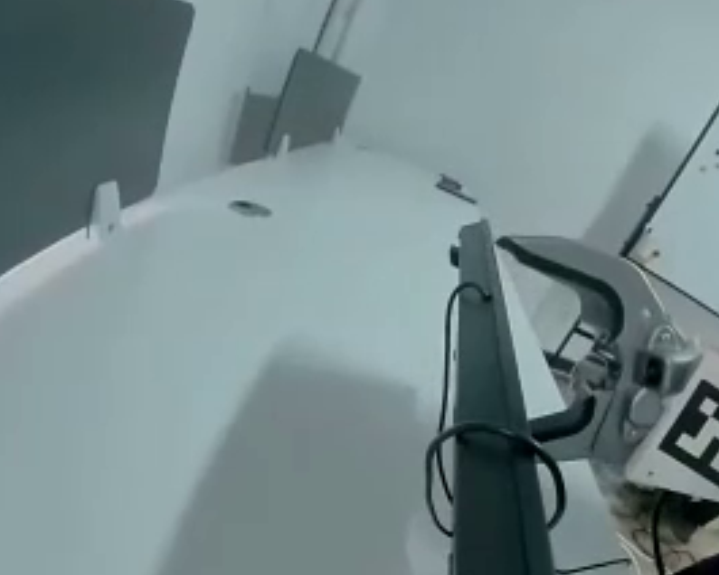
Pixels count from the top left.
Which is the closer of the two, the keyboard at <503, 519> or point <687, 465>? the keyboard at <503, 519>
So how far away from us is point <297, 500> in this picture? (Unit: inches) roughly 9.2 in
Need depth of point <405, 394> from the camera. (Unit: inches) roughly 14.2 in
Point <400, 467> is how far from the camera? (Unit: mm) roughly 279 mm
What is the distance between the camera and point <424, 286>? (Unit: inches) roughly 24.4 in
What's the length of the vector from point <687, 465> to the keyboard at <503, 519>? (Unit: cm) roughly 17.8 cm
